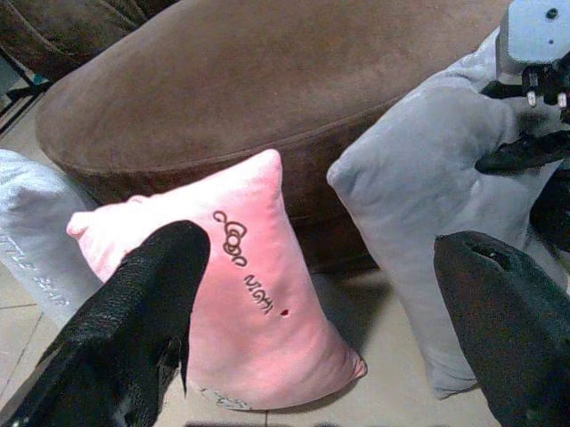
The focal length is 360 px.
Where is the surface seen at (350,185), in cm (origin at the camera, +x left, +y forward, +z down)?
(-5.1, 30.4, -2.4)

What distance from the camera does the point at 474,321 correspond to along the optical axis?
0.083 meters

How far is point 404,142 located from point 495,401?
9.64 inches

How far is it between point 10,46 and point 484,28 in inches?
27.74

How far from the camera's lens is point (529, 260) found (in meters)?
0.076

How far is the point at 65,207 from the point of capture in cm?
45.8

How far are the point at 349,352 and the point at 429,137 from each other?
35.7cm

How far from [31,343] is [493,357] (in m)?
0.990

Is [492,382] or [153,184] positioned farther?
[153,184]

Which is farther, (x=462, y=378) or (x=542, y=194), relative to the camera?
(x=462, y=378)

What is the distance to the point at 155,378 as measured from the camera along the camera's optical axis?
6.9cm

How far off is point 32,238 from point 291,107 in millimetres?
357

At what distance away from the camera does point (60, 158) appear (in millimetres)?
501

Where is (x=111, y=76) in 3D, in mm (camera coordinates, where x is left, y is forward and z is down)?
(244, 491, -188)

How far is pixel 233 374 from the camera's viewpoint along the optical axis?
445 millimetres

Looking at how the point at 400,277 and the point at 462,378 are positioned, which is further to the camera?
the point at 462,378

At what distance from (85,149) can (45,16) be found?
301 mm

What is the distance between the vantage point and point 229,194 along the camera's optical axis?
35.5 cm

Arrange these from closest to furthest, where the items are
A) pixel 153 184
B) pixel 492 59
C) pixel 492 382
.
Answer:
pixel 492 382, pixel 492 59, pixel 153 184

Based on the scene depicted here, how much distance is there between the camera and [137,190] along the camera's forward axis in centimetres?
46.5

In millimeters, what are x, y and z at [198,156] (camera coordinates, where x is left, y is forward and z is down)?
(102, 405, -65)

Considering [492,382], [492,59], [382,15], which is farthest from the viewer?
[382,15]

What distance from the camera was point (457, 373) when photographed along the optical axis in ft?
1.494
